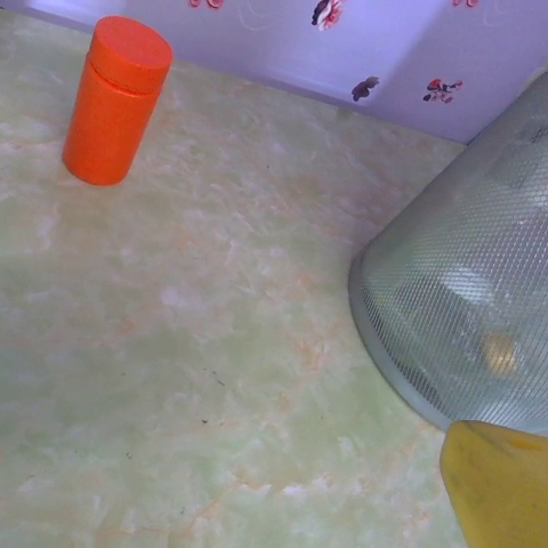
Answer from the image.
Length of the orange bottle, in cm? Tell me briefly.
Around 11.6 cm long.
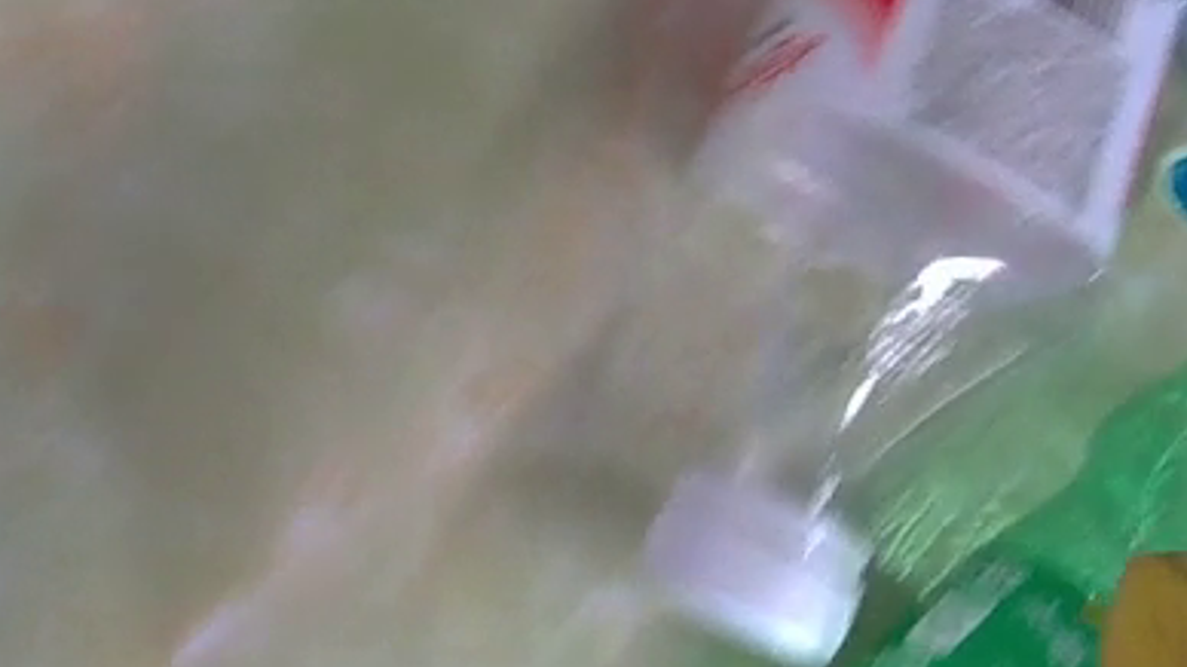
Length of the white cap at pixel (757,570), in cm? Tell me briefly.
Around 3.1 cm long.
